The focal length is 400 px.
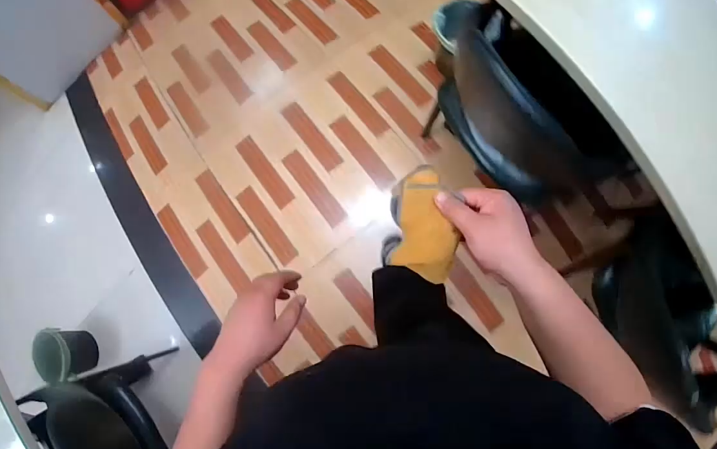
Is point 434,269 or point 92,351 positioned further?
point 92,351

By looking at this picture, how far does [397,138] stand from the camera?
1.374m

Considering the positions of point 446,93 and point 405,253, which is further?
point 446,93

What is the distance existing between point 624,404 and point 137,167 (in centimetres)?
170.5

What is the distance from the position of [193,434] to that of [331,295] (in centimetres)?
97.3

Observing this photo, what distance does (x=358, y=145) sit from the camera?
137.4cm

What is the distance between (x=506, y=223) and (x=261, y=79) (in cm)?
132.8

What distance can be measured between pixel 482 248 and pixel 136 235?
253.1 centimetres

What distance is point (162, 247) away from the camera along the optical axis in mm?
2108

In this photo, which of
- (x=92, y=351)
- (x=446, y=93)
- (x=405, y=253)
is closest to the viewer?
(x=405, y=253)

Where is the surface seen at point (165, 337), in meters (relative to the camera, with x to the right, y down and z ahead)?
(-0.741, 0.418, 1.348)

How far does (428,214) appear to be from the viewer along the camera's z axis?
385mm

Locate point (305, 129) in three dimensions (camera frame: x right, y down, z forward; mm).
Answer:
(-189, -343, 1392)

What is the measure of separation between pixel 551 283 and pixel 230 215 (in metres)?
1.244

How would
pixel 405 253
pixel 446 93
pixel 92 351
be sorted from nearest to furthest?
pixel 405 253
pixel 446 93
pixel 92 351

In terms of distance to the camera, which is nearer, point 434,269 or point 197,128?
point 434,269

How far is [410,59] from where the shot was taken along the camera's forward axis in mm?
1403

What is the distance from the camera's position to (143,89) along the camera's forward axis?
1.524 m

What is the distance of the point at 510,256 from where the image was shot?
1.130 ft

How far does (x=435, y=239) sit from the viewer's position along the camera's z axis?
1.278 feet

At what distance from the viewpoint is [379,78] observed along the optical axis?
141.5 cm

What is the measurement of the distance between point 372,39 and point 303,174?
23.88 inches

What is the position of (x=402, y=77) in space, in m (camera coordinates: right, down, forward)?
(0.159, -0.548, 1.409)
